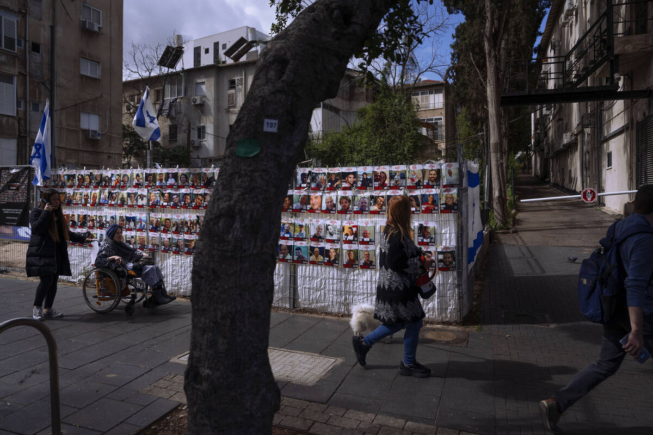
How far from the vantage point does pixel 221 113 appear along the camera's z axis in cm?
3938

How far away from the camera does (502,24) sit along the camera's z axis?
1680 centimetres

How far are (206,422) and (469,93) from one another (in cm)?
2839

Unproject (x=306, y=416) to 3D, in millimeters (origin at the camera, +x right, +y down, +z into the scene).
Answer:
(-162, 1580, 3820)

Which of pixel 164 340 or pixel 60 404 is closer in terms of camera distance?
pixel 60 404

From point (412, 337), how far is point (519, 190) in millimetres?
36042

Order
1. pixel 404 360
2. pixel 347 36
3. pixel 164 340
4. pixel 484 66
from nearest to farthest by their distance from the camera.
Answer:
pixel 347 36
pixel 404 360
pixel 164 340
pixel 484 66

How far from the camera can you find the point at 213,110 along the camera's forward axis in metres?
39.4

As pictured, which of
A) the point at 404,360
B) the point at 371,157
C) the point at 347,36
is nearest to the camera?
the point at 347,36

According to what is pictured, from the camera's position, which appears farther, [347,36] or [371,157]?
[371,157]

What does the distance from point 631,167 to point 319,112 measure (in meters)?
24.2

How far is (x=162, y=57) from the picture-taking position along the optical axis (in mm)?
40031

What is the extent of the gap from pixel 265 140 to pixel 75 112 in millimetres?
26907

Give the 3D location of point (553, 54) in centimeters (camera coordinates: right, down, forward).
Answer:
(1688, -1215, 3581)

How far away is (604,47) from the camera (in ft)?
45.9

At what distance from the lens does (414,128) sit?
22.5m

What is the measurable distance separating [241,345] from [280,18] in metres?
6.02

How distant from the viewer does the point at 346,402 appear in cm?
411

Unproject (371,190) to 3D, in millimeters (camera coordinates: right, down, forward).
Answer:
(644, -382, 6836)

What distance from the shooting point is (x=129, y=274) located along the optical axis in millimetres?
7199

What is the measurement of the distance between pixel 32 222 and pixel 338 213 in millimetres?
4415

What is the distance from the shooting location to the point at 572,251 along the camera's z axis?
1235cm

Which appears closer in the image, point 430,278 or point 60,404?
point 60,404
